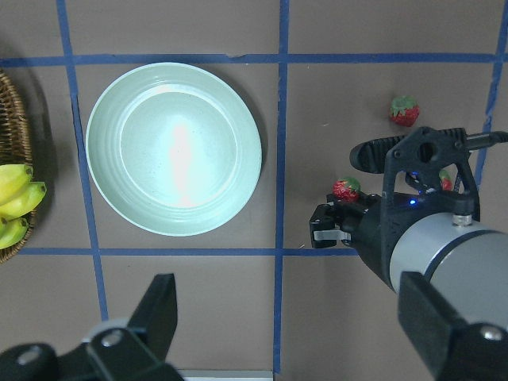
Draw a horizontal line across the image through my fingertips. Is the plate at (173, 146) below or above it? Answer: Above
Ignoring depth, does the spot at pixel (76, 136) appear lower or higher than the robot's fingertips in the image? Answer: Higher
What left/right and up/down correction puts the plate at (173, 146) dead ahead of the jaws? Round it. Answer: Left: 0.12 m, up: 0.03 m
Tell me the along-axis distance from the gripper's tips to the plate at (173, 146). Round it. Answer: 0.29 m
